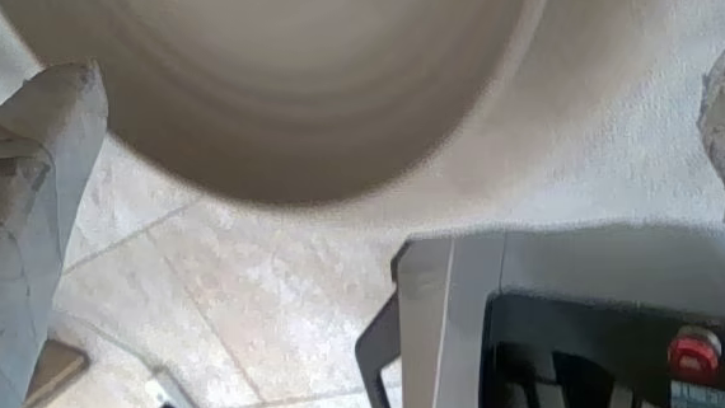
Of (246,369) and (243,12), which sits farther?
(246,369)

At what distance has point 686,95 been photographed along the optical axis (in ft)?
0.467

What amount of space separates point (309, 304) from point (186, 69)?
2.864 ft

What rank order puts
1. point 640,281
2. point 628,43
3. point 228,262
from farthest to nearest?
point 228,262 → point 640,281 → point 628,43

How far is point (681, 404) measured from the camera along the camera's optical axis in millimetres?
513

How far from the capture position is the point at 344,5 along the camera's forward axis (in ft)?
0.554

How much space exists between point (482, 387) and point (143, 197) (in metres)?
0.708

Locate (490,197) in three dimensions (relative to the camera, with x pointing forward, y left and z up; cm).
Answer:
(17.2, -2.6, 0.2)

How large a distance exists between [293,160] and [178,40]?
1.78 inches

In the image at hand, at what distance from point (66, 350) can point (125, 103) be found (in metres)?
1.390

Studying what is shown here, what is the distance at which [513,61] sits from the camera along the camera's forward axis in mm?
141

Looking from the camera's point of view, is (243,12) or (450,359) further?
(450,359)

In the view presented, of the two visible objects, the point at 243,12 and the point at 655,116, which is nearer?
the point at 655,116

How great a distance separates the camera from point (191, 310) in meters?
1.220

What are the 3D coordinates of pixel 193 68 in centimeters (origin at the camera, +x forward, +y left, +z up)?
(21.1, 4.4, 3.6)

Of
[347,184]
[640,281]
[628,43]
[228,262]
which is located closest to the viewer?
[628,43]

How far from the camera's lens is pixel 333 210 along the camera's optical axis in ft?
0.614

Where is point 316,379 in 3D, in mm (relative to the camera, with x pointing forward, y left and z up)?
(1136, 65, -235)

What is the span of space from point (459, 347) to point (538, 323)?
6.2cm

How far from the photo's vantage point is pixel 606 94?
0.471 ft

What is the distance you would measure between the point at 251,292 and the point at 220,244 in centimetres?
7.9

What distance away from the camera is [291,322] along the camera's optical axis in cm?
110.6

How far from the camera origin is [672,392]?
0.511 m
